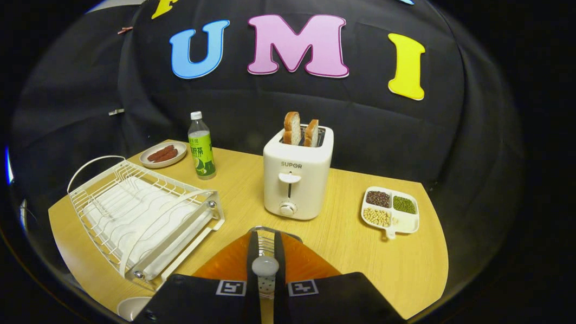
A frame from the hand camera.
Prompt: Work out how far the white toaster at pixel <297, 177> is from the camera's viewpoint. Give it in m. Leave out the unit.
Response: 0.284

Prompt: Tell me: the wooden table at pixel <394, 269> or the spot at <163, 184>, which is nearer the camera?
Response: wooden table at pixel <394, 269>

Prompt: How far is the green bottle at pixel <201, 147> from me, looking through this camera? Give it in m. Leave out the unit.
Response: 0.409

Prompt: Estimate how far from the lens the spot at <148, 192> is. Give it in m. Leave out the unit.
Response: 0.359

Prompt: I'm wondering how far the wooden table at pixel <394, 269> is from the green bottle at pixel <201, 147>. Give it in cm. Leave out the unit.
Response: 52.6

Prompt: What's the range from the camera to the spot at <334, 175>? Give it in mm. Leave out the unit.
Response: 522

